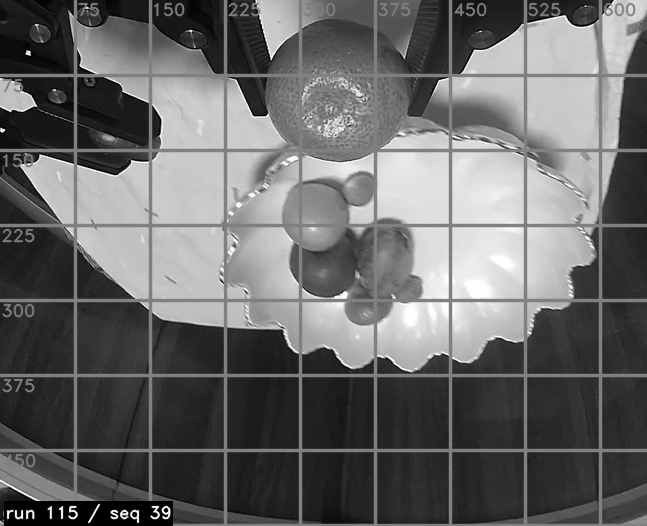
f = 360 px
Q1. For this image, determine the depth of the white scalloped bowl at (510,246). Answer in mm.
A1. Approx. 288 millimeters.

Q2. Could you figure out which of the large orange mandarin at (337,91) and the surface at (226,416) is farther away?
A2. The surface at (226,416).

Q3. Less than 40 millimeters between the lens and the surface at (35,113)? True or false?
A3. False.

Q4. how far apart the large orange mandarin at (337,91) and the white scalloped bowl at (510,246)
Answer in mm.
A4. Approx. 259 millimeters.

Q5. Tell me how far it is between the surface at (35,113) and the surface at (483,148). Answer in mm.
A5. Approx. 249 millimeters.

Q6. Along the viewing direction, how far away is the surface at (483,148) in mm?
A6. Approx. 211 millimeters.

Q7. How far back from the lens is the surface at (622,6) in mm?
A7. Approx. 123 millimeters.

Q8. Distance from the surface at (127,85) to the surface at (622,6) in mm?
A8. Approx. 355 millimeters.

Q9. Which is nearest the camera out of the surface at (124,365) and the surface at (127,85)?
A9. The surface at (127,85).

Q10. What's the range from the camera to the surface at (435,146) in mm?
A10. Approx. 224 millimeters.

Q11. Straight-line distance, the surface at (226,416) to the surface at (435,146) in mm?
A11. Approx. 504 millimeters.

